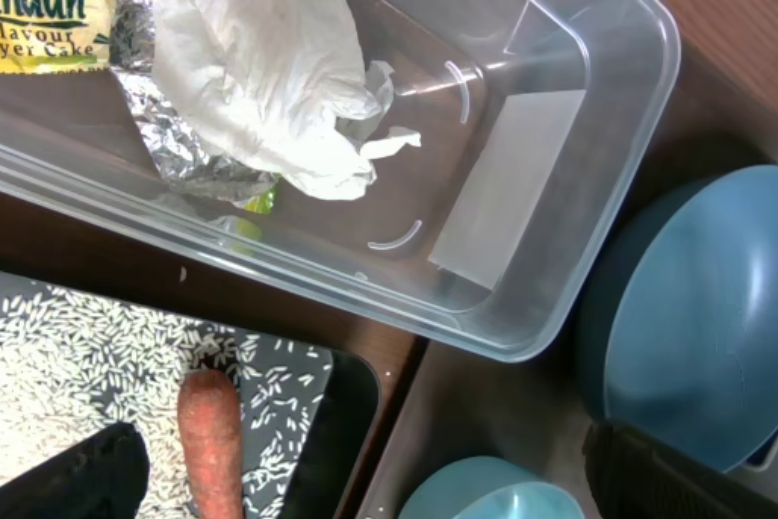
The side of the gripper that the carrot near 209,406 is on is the left.
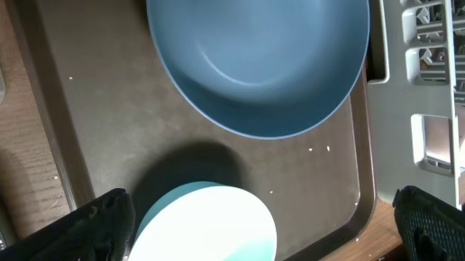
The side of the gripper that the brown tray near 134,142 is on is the left.
